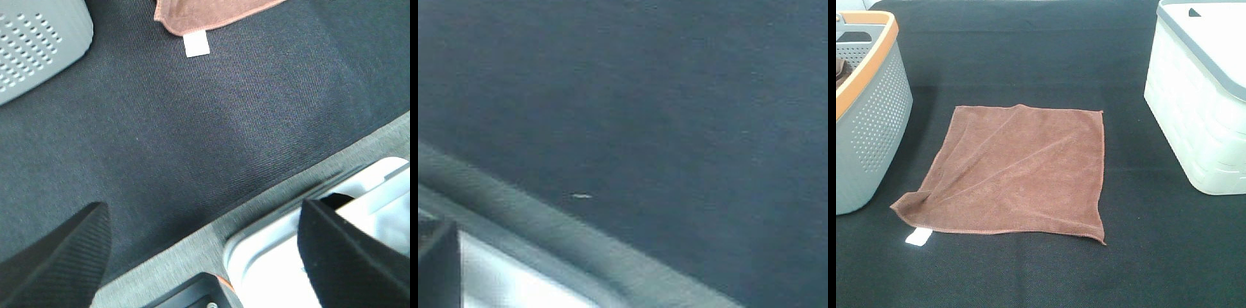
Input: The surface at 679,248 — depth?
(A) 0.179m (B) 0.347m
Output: (B) 0.347m
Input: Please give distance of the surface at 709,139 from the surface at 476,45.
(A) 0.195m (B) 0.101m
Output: (B) 0.101m
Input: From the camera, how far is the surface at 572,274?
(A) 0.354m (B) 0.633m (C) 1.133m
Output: (A) 0.354m
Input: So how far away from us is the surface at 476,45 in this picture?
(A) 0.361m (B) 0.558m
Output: (A) 0.361m
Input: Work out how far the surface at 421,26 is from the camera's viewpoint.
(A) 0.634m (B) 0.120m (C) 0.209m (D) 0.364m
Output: (D) 0.364m
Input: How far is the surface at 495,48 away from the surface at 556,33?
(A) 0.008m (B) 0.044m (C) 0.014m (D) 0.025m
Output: (D) 0.025m
